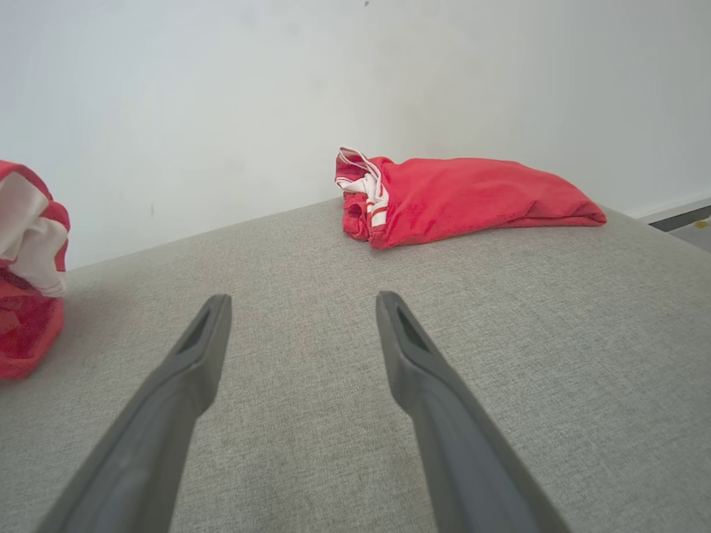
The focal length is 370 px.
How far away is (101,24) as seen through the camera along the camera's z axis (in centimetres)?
43.3

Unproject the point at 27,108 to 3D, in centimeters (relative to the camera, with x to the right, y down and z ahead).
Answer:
(-43.5, -21.3, 44.1)

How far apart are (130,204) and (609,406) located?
0.605 metres

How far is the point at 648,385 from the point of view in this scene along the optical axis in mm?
177

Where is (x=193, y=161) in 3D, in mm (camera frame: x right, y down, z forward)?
(-241, -158, 529)

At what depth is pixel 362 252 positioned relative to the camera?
307mm

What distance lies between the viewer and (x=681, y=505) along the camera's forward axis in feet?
0.432

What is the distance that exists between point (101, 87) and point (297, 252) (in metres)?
0.389

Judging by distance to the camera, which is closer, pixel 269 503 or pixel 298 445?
pixel 269 503

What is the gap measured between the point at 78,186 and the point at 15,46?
0.593 feet

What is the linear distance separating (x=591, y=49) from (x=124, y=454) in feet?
2.575

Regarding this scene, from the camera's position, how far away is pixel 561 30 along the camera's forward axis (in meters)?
0.591

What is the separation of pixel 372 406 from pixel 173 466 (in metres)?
0.131

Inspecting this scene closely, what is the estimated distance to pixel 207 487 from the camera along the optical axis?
0.499ft

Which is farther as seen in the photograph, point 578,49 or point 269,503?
point 578,49

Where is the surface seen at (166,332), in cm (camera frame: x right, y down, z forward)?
(-13.4, 4.7, 24.1)

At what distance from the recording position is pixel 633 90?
2.178 ft

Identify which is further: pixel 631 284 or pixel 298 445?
pixel 631 284

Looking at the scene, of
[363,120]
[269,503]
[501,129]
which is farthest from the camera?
[501,129]

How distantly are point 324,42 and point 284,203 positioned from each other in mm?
230

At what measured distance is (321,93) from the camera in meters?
0.542

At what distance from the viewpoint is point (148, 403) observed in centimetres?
6.6

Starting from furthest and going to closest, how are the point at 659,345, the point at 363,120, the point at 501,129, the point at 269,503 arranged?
the point at 501,129
the point at 363,120
the point at 659,345
the point at 269,503
